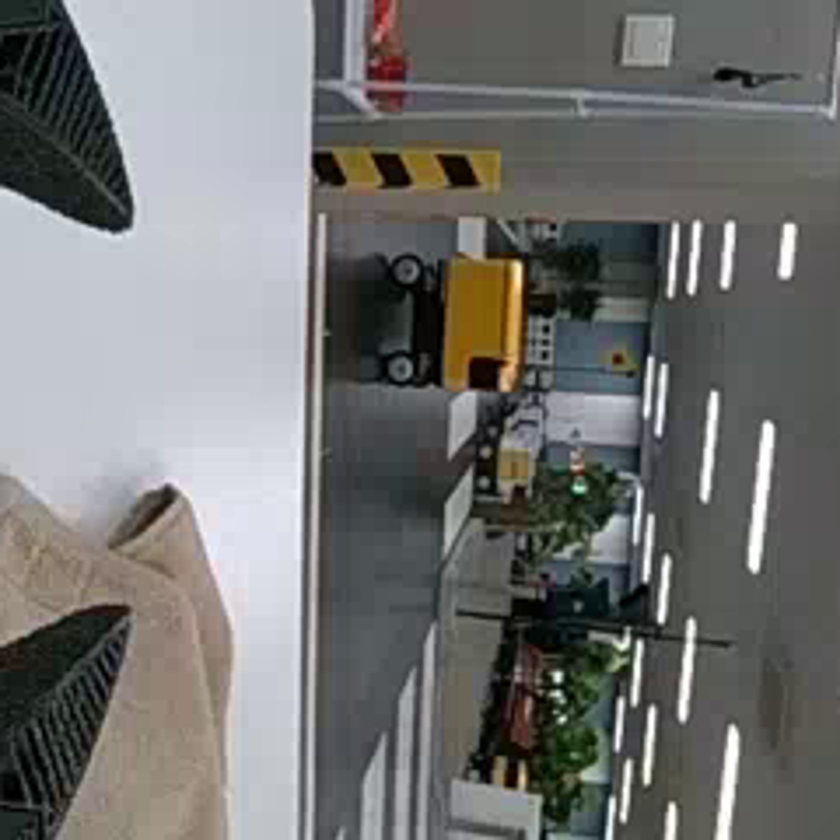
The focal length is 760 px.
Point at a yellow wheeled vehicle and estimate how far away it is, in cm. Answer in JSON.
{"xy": [463, 358], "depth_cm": 417.6}
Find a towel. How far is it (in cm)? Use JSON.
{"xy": [26, 572], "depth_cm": 30.0}
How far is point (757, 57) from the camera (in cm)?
189.3
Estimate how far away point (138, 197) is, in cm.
38.3
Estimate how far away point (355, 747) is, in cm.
426.6
